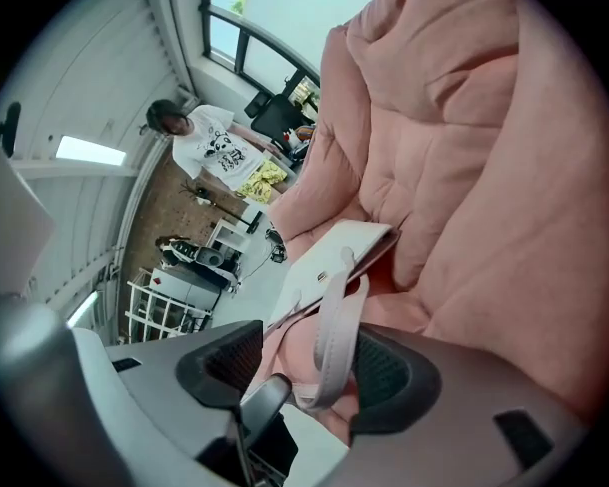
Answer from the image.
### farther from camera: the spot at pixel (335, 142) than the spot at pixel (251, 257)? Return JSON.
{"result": false}

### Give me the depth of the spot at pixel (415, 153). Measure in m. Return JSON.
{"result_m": 0.21}

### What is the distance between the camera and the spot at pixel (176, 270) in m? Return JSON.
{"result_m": 2.99}

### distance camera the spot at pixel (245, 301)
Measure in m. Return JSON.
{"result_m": 2.17}

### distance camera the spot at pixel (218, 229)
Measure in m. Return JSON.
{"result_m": 3.08}

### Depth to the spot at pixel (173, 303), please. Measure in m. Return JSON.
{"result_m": 2.83}

